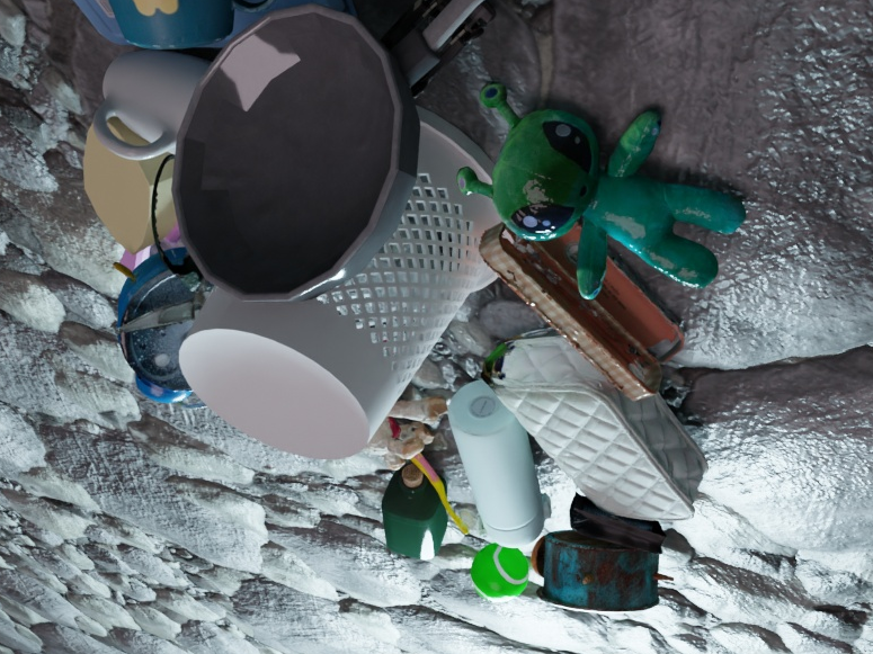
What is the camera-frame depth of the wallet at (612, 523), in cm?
97.8
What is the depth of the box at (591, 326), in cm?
76.3
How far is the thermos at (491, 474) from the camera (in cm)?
98.6
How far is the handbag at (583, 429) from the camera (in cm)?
87.9
